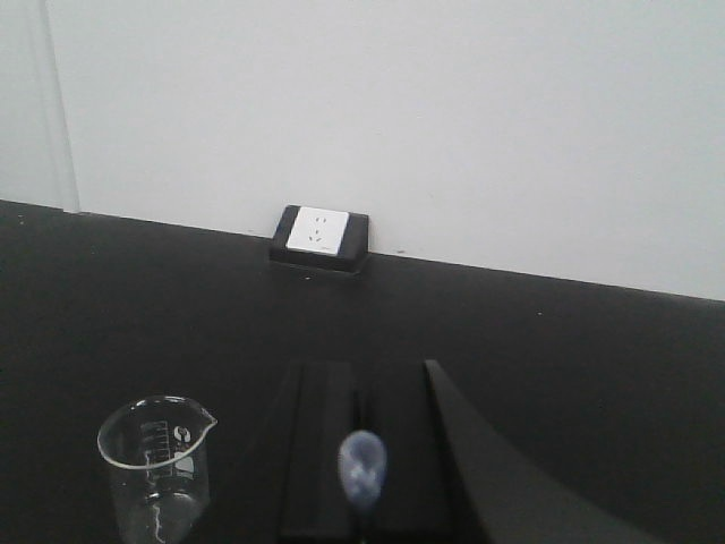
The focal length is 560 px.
Operator: Pixel column 162, row 380 vs pixel column 455, row 441: is the first one farther from the camera?
Robot: Yes
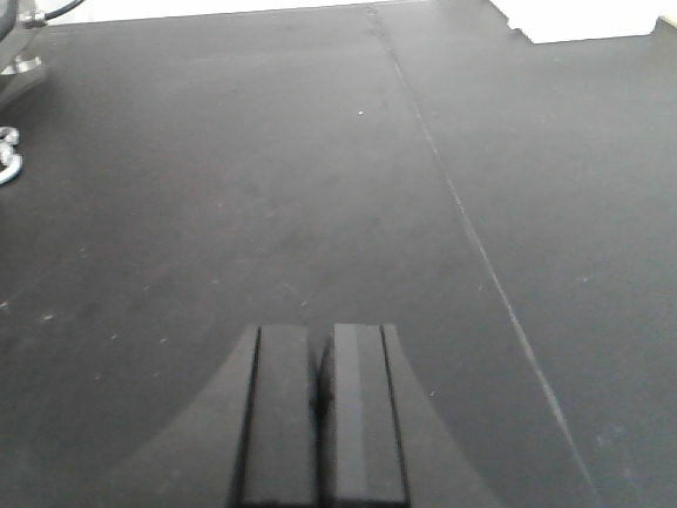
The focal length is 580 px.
Operator: Pixel column 54, row 117 vs pixel column 195, row 217: is the first one farther from the camera?
Robot: Yes
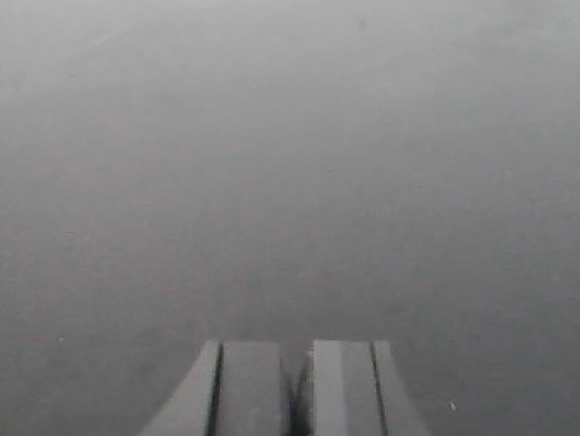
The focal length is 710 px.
Operator: Pixel column 329, row 15 vs pixel column 534, row 359: is the first one farther from the camera?
Robot: Yes
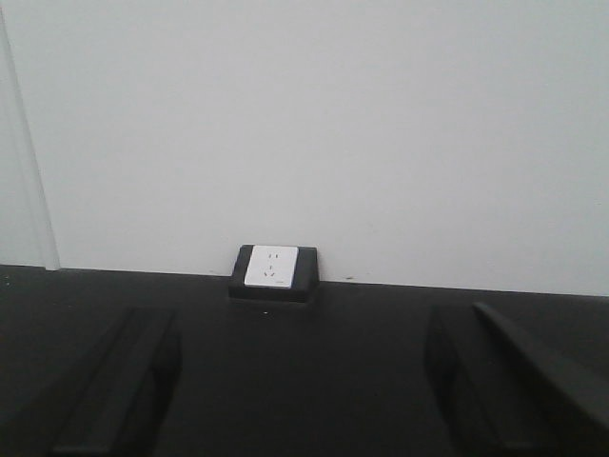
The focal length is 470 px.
Operator: Pixel column 461, row 78 vs pixel column 394, row 429: is the first one farther from the camera?
Robot: Yes
